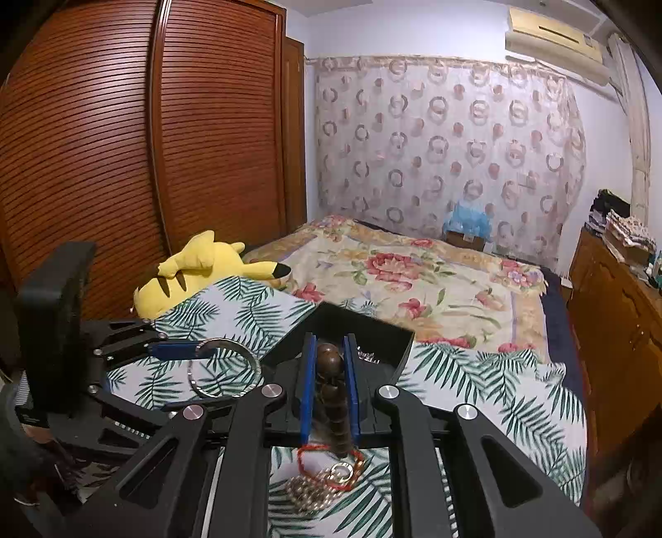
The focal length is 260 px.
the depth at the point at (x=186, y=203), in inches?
roughly 34.8 in

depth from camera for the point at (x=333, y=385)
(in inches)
roughly 4.2 in

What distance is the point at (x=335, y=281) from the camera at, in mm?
roughly 1013 mm

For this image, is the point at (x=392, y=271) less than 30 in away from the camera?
nope

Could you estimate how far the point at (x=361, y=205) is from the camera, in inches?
roughly 85.7 in

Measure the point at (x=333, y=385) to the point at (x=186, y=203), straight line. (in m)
roughly 1.033 m

